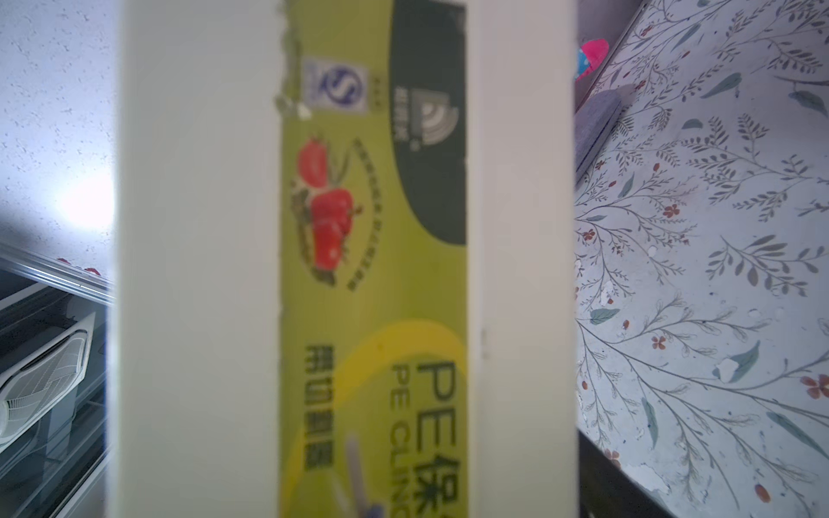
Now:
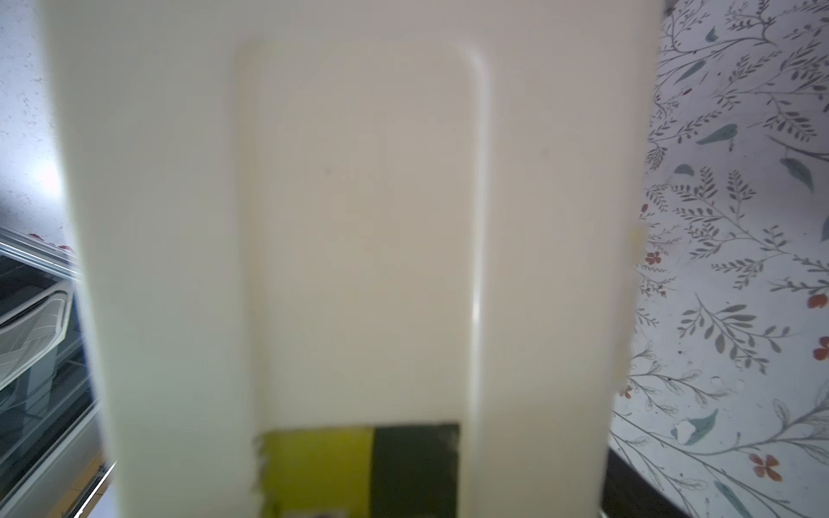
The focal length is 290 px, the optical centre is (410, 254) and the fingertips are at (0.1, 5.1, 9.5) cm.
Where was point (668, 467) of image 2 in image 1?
[715, 408]
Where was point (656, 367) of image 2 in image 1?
[688, 313]
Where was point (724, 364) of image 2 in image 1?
[760, 295]
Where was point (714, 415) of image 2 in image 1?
[757, 347]
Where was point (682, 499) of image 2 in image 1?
[734, 437]
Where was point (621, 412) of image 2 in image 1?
[657, 364]
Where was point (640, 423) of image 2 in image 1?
[678, 371]
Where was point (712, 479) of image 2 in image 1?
[764, 411]
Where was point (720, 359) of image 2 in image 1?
[755, 292]
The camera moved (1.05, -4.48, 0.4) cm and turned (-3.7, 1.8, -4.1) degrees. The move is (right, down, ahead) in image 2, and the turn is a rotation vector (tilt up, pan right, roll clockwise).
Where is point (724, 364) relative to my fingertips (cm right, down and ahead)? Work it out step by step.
Match in image 1: (760, 295)
Lens distortion: small, but non-square pixels can throw off triangulation
Depth ≈ 21.8 cm
Right of the camera ≈ 23.6 cm
Down from the camera ≈ 7.7 cm
Offset = (right, down, depth) − fingertips = (23.6, 7.7, 21.8) − (0.1, 5.1, 9.5) = (23.5, 2.6, 12.3) cm
Between the fingers? no
